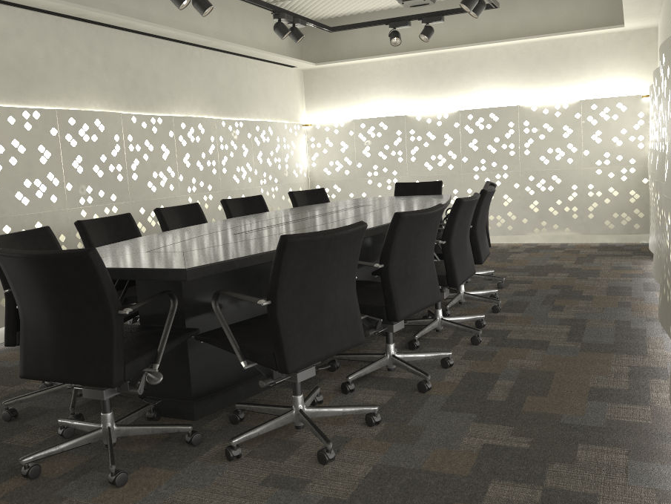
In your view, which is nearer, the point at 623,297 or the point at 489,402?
the point at 489,402

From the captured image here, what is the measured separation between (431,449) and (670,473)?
0.72 meters

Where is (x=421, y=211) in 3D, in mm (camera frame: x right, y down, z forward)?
(352, -164, 2681)

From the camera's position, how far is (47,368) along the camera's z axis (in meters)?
2.17

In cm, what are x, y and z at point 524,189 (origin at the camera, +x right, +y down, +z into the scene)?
(191, -63, 661)

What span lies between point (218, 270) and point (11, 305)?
0.99 meters

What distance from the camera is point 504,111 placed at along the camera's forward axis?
21.6ft

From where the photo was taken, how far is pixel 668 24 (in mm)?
4193

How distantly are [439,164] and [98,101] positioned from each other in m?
3.68

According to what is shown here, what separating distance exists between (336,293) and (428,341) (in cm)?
135

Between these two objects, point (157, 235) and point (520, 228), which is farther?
point (520, 228)

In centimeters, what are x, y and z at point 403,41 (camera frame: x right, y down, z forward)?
(73, -226, 704)

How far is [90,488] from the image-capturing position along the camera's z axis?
2.08 m

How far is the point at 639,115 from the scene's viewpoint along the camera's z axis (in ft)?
20.4

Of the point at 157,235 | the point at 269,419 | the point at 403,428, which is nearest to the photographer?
the point at 403,428

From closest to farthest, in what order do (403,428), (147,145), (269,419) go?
(403,428) < (269,419) < (147,145)

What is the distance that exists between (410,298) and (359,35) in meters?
5.18

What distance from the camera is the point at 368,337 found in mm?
3613

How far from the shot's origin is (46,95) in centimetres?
430

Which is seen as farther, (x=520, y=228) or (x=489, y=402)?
(x=520, y=228)

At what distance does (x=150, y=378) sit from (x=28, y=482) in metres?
0.49

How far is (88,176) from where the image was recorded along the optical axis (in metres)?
4.56

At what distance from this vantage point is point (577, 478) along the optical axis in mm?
1936
